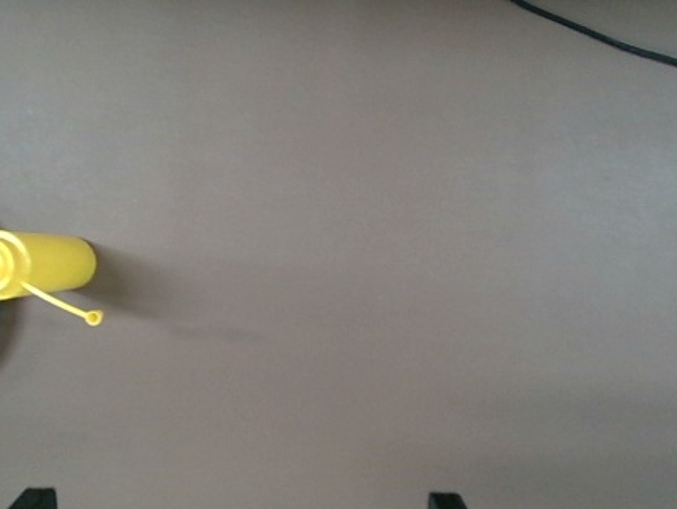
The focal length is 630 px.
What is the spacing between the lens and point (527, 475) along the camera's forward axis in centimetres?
57.5

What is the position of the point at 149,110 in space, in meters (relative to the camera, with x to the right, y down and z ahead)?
(-0.168, -0.128, 0.552)

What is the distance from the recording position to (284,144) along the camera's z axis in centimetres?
55.7

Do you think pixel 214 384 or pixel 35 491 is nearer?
pixel 35 491

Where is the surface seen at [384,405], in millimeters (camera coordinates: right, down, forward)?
(40, 136, 567)

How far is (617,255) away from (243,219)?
33.1cm

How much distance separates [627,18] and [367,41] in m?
0.225

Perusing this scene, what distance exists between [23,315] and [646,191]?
22.30 inches

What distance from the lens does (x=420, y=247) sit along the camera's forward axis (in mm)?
565

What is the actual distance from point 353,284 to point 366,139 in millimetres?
128

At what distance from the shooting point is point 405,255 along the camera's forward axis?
565 mm

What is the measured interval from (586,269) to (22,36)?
0.543 metres

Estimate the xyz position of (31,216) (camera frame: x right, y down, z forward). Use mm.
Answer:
(-277, -35, 549)

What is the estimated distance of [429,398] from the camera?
56.9 cm

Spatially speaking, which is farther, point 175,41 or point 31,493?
point 175,41

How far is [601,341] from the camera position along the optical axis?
0.575 meters

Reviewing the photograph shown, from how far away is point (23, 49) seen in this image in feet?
1.795

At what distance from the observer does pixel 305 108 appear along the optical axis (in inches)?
21.98

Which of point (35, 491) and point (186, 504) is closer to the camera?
point (35, 491)

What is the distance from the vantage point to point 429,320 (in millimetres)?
567

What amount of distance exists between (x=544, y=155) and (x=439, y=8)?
157 mm
